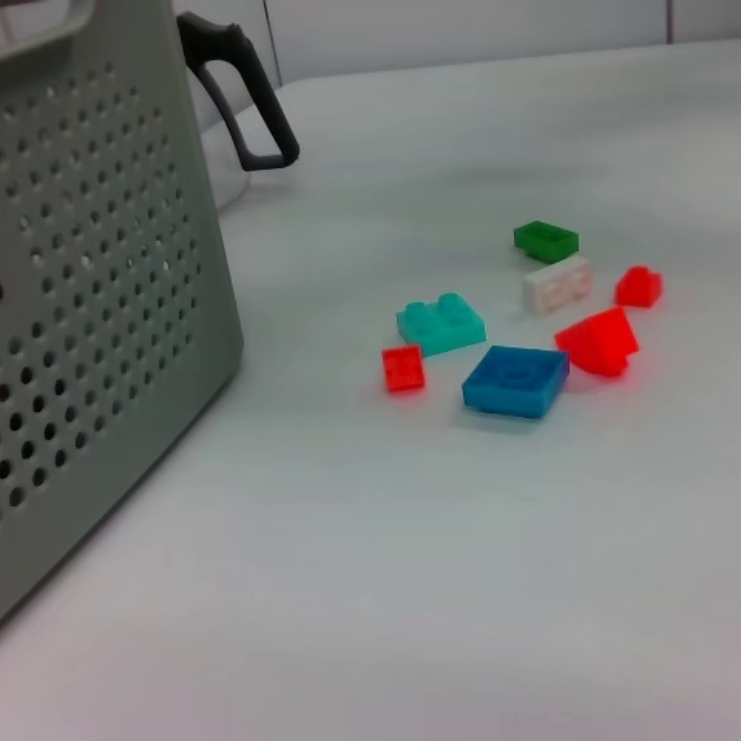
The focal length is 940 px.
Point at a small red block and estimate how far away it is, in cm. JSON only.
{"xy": [402, 362], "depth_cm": 37.8}
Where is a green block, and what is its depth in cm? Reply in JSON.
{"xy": [547, 243], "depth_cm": 45.5}
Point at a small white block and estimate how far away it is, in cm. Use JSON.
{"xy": [561, 284], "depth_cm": 41.7}
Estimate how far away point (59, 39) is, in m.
0.282
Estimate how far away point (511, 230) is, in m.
0.508
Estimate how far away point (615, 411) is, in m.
0.342
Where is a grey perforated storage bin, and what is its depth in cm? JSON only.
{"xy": [42, 165], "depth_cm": 28.7}
